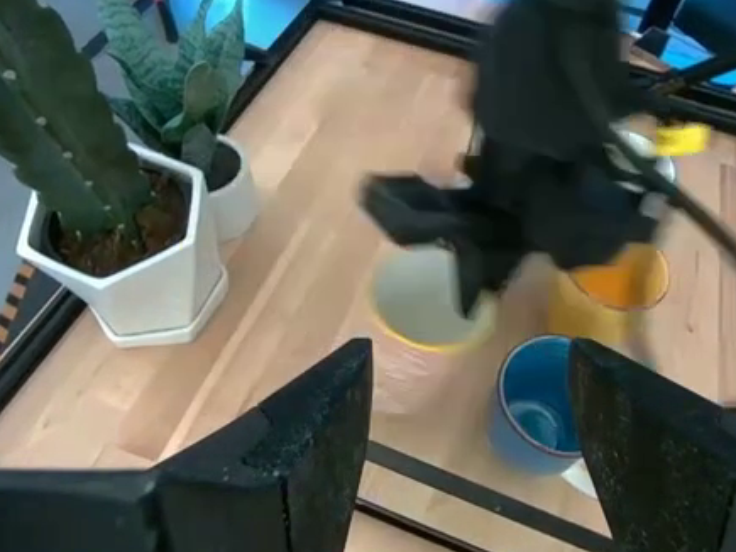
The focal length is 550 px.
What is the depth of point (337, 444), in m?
0.079
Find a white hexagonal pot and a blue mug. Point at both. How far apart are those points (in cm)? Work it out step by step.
White hexagonal pot: pixel (154, 300), depth ≈ 45.7 cm
Blue mug: pixel (538, 408), depth ≈ 47.3 cm
Offset in the image plane ≈ 33.9 cm
Depth offset = 47.3 − 45.7 = 1.6 cm
Total distance = √(offset in the image plane² + depth offset²) = √(33.9² + 1.6²) = 33.9 cm
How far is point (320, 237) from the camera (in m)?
0.614
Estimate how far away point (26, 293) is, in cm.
151.1
